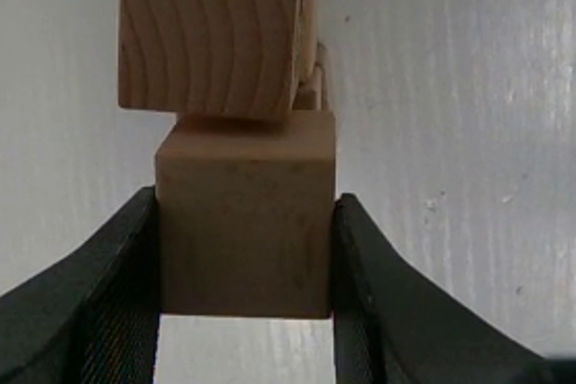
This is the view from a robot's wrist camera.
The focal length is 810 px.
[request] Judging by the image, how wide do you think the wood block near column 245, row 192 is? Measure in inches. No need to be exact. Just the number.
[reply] 1
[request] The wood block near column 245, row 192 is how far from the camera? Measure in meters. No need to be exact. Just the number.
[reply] 0.13
